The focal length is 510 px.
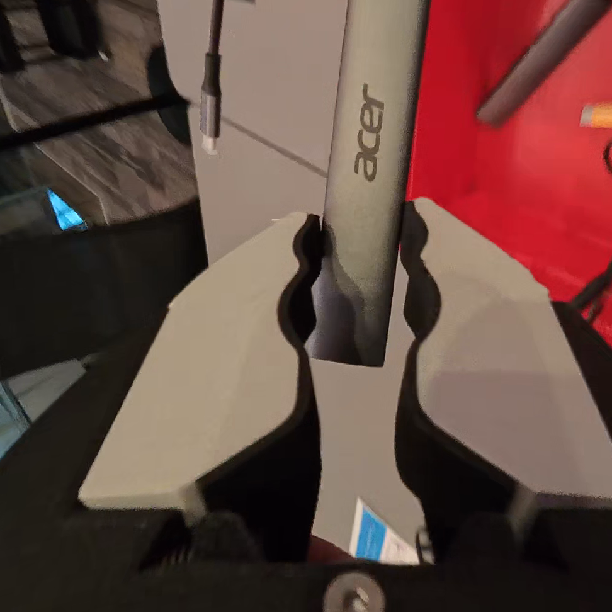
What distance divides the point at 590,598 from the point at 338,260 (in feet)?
0.310

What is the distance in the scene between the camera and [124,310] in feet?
3.843

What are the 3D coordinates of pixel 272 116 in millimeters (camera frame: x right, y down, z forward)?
(-35, -211, 539)

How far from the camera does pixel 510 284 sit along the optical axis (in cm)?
9.4

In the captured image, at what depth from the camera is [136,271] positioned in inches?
42.41

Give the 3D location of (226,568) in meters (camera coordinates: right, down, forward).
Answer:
(-0.008, 0.026, 0.056)

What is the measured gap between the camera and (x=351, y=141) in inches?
5.01

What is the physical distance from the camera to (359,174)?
0.128 m

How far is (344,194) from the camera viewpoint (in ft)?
0.427

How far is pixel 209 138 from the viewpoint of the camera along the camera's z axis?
175 mm

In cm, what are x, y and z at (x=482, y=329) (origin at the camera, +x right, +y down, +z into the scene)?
(3.0, 0.3, 8.5)

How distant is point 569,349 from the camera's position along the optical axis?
8.0 centimetres

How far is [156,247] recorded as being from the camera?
1.038 meters
